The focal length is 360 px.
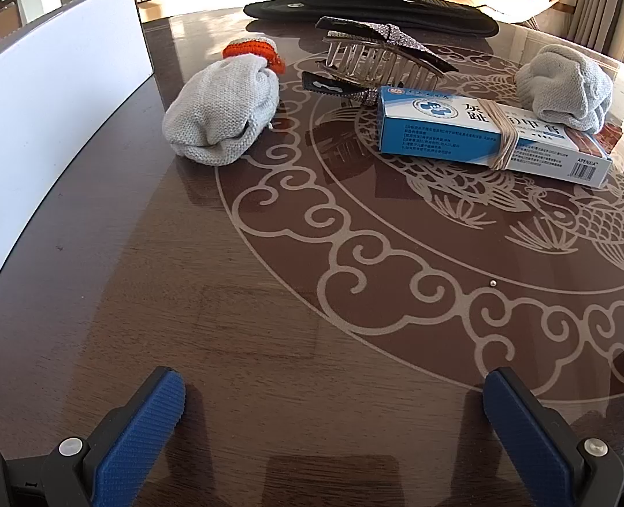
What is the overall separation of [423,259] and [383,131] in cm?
6.8

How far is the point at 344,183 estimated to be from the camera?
0.567 ft

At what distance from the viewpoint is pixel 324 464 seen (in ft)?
0.322

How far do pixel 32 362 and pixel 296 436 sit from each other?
126mm

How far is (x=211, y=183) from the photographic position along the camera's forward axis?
179mm

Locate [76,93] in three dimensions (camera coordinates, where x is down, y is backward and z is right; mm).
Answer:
(-117, -197, -171)

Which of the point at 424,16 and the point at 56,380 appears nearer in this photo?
the point at 56,380

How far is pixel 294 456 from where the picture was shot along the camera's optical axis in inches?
3.94

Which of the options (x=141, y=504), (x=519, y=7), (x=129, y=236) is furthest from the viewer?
(x=519, y=7)

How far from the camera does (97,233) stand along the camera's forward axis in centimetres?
16.4

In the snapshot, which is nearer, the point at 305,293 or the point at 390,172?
the point at 305,293

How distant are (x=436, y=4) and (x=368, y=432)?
0.422 m

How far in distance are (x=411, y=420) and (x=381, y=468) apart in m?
0.019

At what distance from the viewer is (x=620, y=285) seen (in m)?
0.128

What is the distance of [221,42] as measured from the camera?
325 millimetres

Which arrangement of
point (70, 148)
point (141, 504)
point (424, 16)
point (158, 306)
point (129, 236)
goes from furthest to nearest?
1. point (424, 16)
2. point (70, 148)
3. point (129, 236)
4. point (158, 306)
5. point (141, 504)

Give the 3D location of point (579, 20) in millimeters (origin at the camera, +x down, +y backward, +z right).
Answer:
(-1666, -1532, 1816)

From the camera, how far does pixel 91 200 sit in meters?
0.180

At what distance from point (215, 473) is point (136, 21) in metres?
0.335

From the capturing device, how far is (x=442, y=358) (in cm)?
11.7

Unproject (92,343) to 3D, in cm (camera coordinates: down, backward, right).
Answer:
(3.7, -12.6, -9.3)

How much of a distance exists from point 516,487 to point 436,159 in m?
0.163

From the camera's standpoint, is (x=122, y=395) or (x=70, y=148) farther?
(x=70, y=148)
